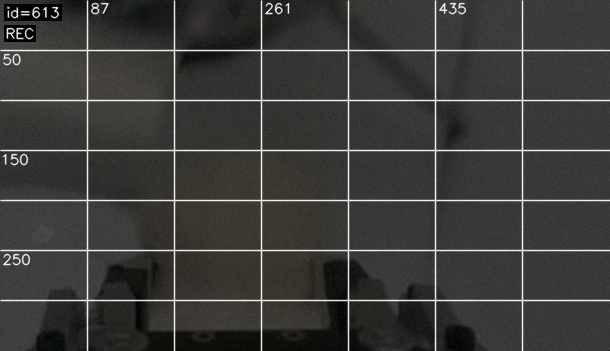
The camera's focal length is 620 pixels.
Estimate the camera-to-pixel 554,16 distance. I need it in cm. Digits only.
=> 62.4
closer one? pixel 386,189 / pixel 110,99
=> pixel 110,99
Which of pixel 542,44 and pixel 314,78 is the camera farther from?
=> pixel 542,44
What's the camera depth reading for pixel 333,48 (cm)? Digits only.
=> 52.7
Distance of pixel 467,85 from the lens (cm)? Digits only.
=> 58.3
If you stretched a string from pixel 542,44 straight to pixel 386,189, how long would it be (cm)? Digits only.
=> 21.7
